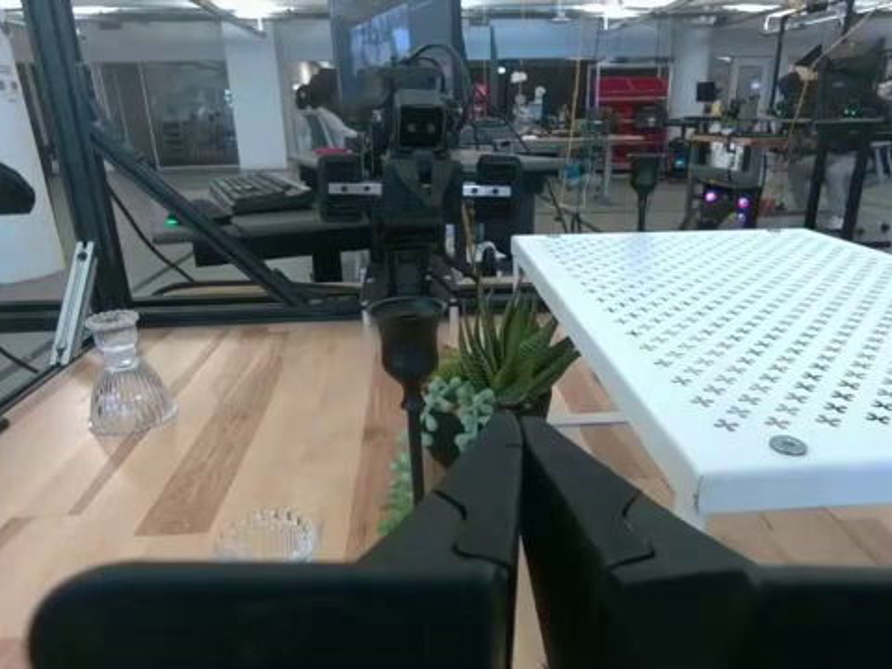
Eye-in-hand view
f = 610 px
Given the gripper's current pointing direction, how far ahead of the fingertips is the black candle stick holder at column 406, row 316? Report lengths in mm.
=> 131 mm in the pointing direction.
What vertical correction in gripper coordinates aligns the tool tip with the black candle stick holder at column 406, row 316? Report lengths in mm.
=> Shift 20 mm down.
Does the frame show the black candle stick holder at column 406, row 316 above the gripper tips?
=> Yes.
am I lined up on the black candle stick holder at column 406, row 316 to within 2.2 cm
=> No
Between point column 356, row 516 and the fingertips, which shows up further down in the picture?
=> Point column 356, row 516 is further down in the picture.
